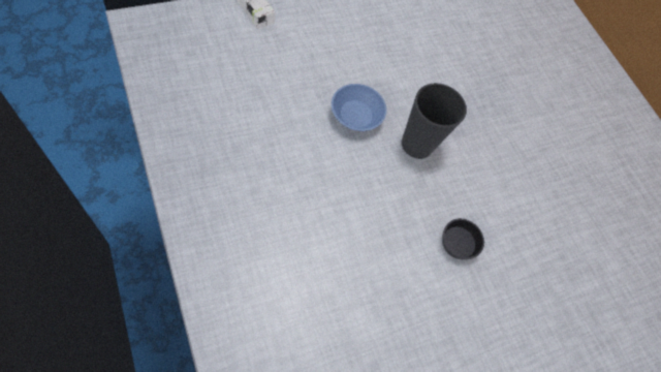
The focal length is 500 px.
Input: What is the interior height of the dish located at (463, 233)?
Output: 0.016m
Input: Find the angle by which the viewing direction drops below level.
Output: 62 deg
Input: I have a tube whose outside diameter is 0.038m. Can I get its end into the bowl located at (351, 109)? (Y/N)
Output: Y
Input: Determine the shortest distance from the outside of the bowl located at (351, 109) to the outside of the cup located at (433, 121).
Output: 0.032m
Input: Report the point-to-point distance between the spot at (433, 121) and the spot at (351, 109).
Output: 0.122m
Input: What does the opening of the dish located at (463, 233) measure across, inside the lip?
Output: 0.053m
